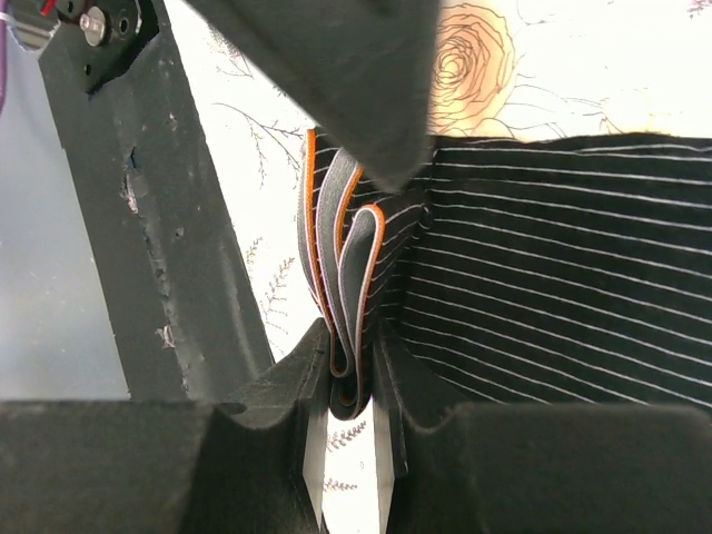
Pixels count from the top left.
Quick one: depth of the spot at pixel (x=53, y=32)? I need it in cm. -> 27.1 centimetres or so.
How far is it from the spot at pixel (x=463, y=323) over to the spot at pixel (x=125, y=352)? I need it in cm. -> Estimated: 20.8 centimetres.
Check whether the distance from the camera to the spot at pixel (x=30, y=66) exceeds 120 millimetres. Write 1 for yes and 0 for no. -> 1
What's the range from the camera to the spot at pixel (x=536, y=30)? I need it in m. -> 0.126 metres, roughly.
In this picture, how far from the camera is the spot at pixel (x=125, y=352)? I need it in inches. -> The spot at pixel (x=125, y=352) sits about 10.1 inches away.
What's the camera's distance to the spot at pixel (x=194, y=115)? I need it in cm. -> Estimated at 20.8 centimetres.
